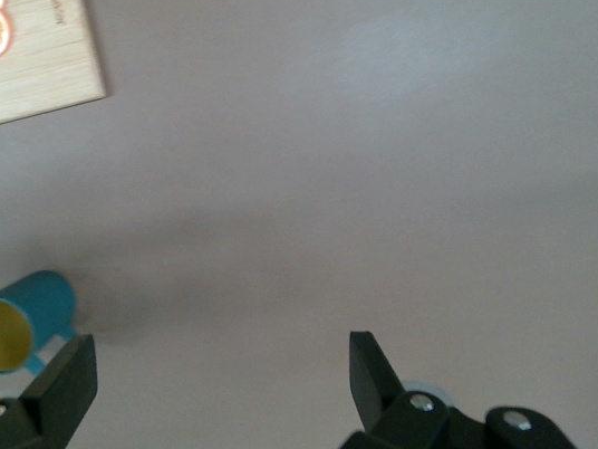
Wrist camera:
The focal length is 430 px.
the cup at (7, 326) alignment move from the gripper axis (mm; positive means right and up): (-269, -144)
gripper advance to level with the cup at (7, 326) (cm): 31.9
